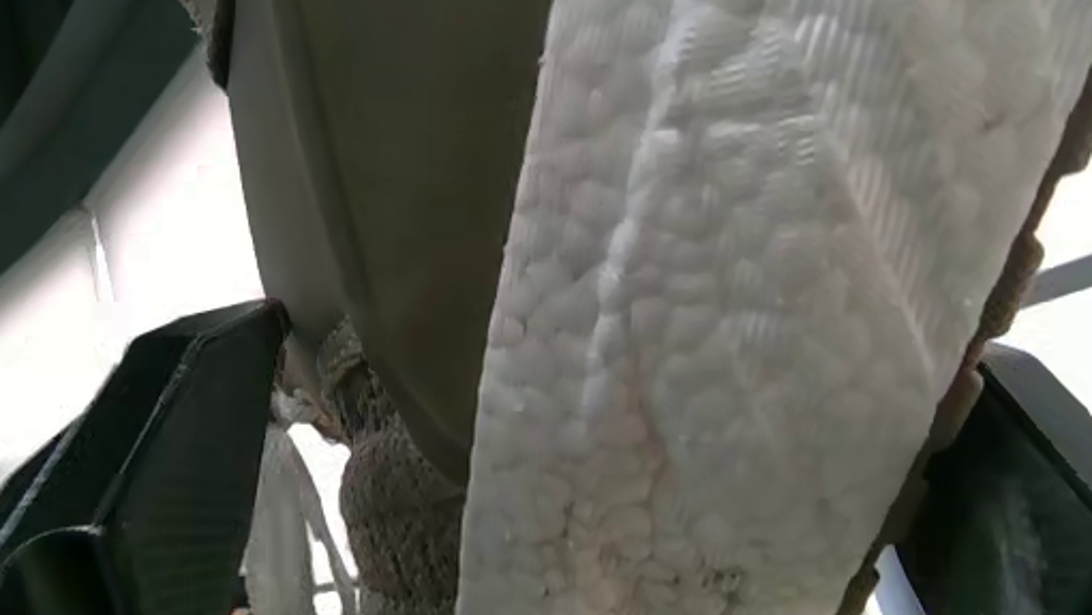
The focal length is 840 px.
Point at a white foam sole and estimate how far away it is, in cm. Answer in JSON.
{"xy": [836, 3], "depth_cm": 6.0}
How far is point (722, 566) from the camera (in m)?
0.07
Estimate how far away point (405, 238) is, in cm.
8.9
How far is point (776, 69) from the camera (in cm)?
6.1
